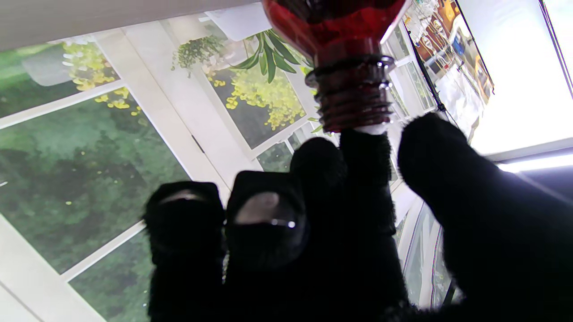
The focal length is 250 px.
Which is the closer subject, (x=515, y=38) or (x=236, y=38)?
(x=236, y=38)

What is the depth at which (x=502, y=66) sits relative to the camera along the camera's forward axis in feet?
9.41

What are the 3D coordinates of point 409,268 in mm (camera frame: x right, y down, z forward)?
(433, 407, 905)

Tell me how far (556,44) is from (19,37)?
165.93 inches

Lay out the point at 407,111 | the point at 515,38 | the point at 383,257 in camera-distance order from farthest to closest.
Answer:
1. the point at 515,38
2. the point at 407,111
3. the point at 383,257

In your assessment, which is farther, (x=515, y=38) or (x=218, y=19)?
(x=515, y=38)

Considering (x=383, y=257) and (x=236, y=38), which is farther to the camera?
(x=236, y=38)

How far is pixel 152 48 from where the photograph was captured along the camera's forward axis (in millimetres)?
427

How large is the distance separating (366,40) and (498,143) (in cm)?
392.1

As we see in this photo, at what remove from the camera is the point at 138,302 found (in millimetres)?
367

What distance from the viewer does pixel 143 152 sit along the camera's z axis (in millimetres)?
401

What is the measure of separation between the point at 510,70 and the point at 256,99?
3639 mm

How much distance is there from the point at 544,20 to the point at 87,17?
394.8cm

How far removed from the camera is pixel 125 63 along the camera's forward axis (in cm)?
40.0

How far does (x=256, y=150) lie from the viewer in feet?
1.78

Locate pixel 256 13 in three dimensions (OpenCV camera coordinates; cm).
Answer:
(-8.6, -34.5, 57.7)

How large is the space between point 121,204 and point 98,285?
114 mm

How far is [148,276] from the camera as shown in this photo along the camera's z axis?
1.249ft

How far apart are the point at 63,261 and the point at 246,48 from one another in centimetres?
49.3

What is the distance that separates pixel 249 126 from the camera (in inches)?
21.09

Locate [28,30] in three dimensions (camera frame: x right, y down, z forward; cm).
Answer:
(-33.6, -16.4, 30.4)

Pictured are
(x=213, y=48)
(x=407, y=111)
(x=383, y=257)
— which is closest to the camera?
(x=383, y=257)

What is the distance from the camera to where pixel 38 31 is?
313 millimetres
